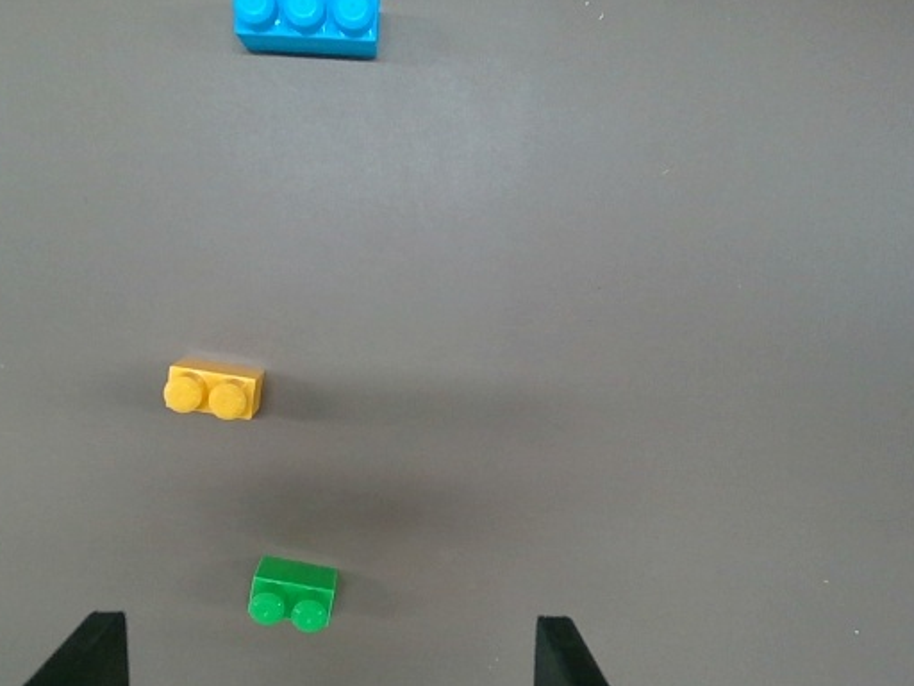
(1) Should a stitched panorama frame go on the right or left edge to reveal more space on the green brick at (291,592)'s side of the gripper?
Solution: Left
(2) Suppose a fan blew on the green brick at (291,592) from the side that faces the centre of the picture. Which way would it get pushed, left or right?
Solution: Left
